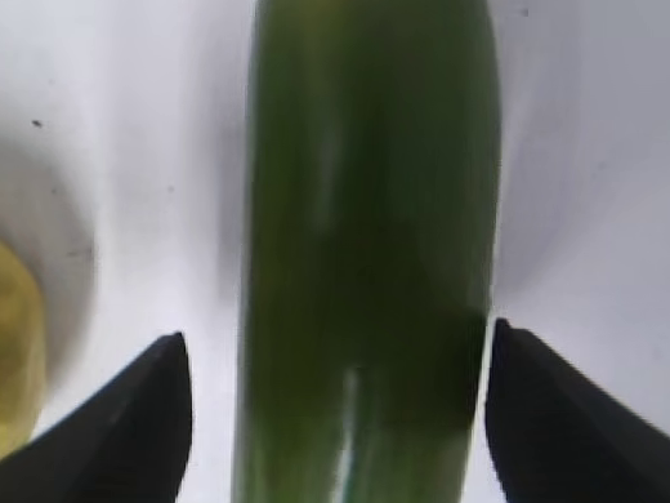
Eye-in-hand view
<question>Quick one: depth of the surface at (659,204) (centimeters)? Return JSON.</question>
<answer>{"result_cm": 13.0}</answer>
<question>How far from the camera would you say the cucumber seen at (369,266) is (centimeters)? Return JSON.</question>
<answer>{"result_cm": 10.3}</answer>
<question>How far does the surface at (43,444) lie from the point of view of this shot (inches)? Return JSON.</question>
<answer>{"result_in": 3.2}</answer>
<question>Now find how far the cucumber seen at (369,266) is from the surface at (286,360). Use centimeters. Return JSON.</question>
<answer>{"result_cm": 2.3}</answer>
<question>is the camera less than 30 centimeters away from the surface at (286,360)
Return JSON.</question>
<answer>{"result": true}</answer>
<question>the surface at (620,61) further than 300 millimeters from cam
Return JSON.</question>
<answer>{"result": false}</answer>
